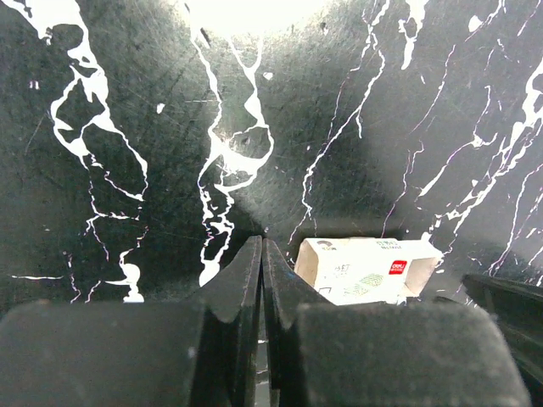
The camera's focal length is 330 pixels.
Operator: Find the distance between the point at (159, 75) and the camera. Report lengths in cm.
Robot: About 10.6 centimeters.
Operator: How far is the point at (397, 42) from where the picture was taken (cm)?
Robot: About 12.9 centimeters.
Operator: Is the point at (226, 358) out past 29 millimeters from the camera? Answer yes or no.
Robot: Yes.
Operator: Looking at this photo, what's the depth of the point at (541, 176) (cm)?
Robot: About 20.2 centimeters.
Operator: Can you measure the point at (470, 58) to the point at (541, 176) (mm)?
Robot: About 109 millimeters.
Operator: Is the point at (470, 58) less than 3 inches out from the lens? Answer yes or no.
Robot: No.
